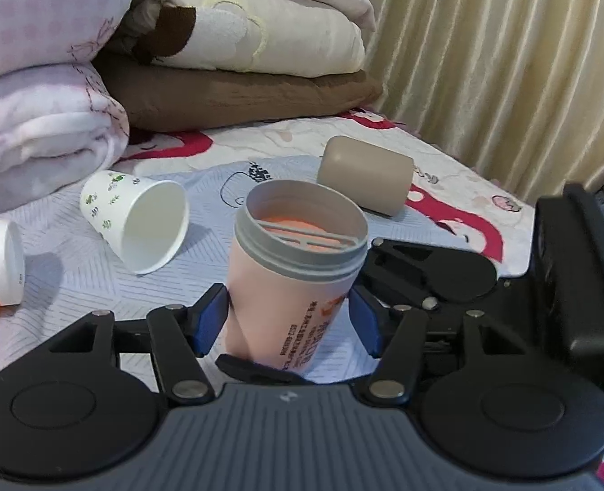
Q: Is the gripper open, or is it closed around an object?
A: The gripper is closed around an object.
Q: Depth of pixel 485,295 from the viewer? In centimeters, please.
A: 15.3
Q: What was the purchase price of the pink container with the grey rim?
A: The purchase price of the container cannot be determined from the photo.
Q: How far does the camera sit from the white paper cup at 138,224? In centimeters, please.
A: 21.9
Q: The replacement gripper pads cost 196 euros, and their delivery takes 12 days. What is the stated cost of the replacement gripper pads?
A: 196 euros
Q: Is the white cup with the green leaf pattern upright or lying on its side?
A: The white cup with the green leaf pattern is lying on its side.
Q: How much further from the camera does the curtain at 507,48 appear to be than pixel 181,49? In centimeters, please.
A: 34.1
